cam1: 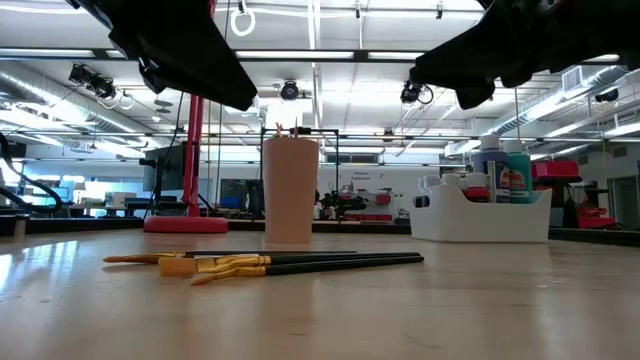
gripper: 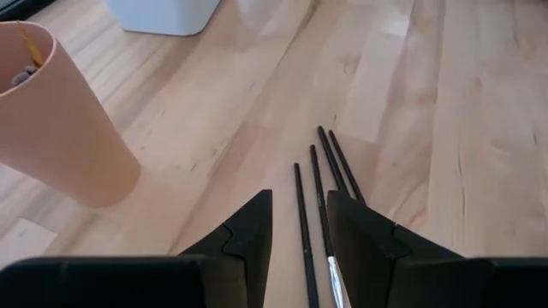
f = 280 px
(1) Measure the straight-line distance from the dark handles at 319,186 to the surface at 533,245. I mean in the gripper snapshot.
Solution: roughly 0.171 m
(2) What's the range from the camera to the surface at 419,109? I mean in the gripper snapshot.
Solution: roughly 0.295 m
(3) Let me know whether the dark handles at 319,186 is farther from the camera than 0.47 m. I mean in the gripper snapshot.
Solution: no
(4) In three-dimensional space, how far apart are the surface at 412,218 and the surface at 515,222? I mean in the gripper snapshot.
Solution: roughly 0.084 m
